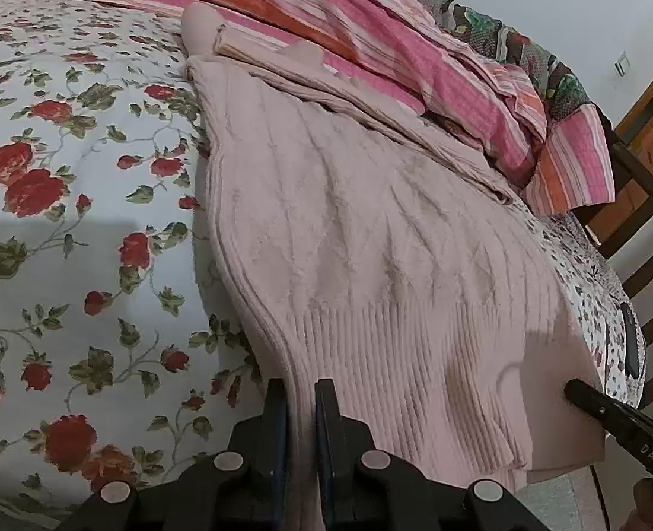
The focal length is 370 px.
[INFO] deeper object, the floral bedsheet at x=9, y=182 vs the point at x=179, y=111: point at x=179, y=111
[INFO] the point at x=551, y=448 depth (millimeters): 194
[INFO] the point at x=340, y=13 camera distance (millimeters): 461
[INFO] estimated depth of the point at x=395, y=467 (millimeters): 71
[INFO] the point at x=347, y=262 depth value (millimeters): 157
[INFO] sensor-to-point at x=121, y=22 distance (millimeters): 249
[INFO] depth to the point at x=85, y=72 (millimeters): 144
